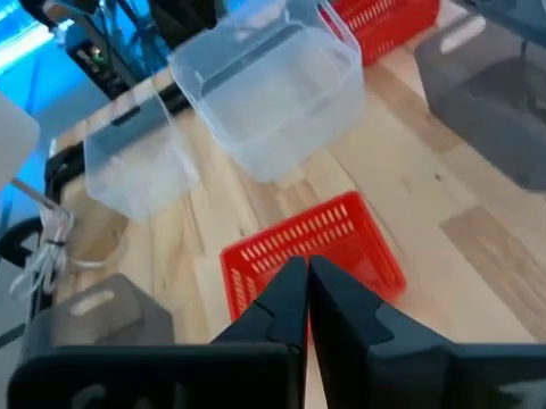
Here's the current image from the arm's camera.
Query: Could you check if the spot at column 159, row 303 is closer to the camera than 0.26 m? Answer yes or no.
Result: no
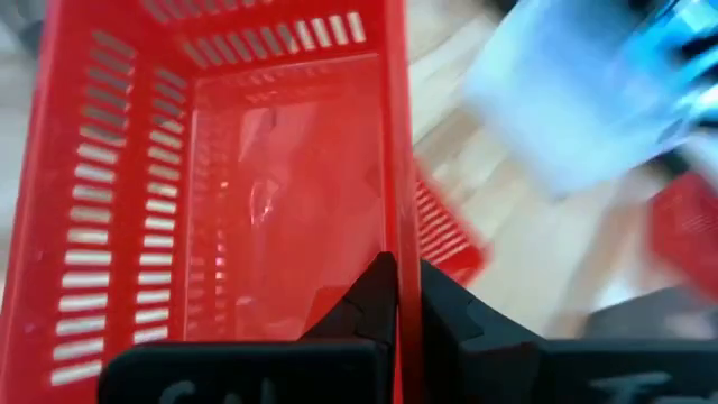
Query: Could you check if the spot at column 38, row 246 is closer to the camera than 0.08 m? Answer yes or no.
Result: no
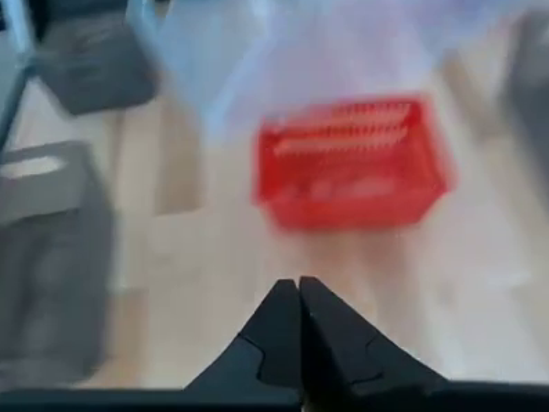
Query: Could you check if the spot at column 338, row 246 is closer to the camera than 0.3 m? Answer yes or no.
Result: no
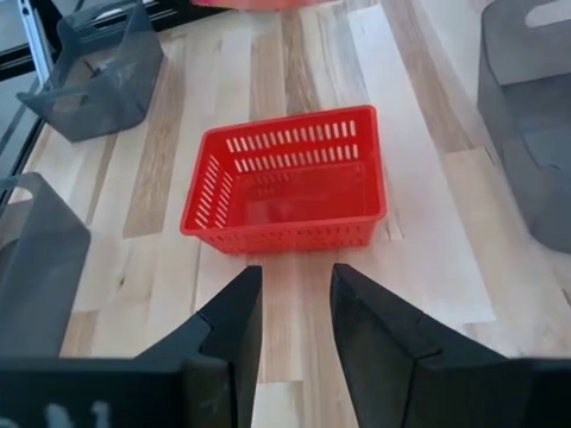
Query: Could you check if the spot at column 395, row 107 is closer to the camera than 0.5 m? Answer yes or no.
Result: yes
